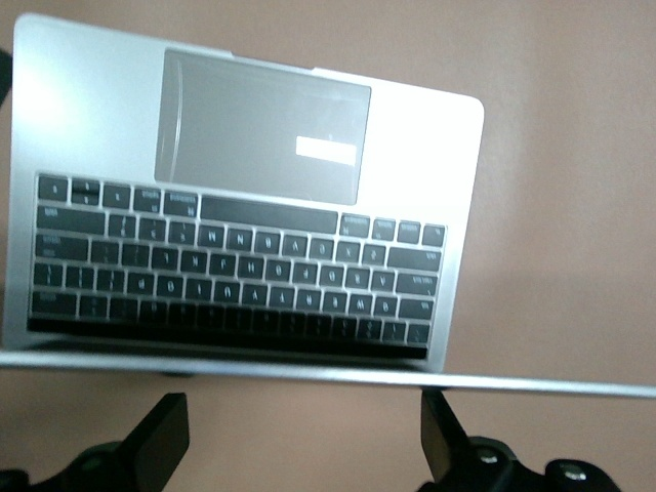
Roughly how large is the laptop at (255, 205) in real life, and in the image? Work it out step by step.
Physical size ≈ 30.3 cm
Edges: (10, 181), (466, 226)
Apparent size = √((466 − 10)² + (226 − 181)²) = 458 px
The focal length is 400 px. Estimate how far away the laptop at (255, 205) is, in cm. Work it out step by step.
Distance from the camera = focal length × physical size ÷ apparent size = 400 × 30.3 ÷ 458 = 26.5 cm
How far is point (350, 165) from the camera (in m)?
0.274
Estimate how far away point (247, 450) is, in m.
0.292
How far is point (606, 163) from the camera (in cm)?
31.0
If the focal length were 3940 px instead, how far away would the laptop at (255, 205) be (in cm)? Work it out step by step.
Distance from the camera = focal length × physical size ÷ apparent size = 3940 × 30.3 ÷ 458 = 260.7 cm
